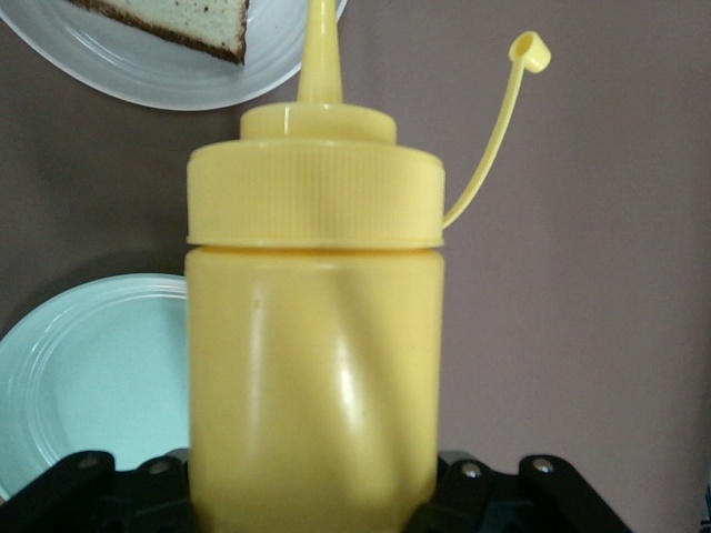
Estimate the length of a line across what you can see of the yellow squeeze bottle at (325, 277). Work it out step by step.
True size ~ 5.3 cm
Endpoints: (193, 251), (441, 300)
Size in the image = sqrt((441 - 193)**2 + (300 - 251)**2) = 253 px
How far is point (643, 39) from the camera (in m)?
0.317
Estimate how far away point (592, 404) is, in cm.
38.9
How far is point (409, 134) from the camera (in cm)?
29.5
